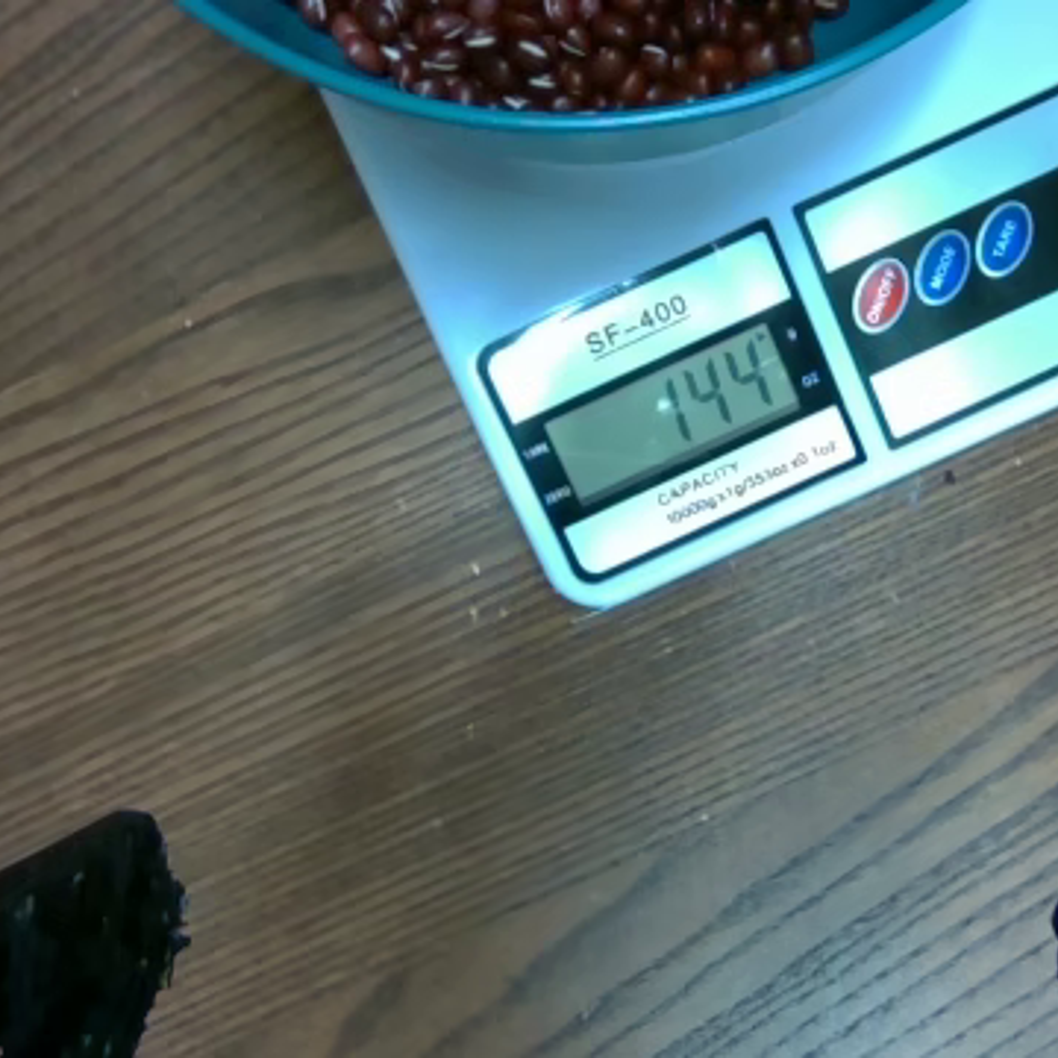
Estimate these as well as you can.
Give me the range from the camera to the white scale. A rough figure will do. 20 centimeters from the camera.
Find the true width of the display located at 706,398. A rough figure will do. roughly 2 centimeters
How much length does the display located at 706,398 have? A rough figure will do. It's about 5 centimeters long.
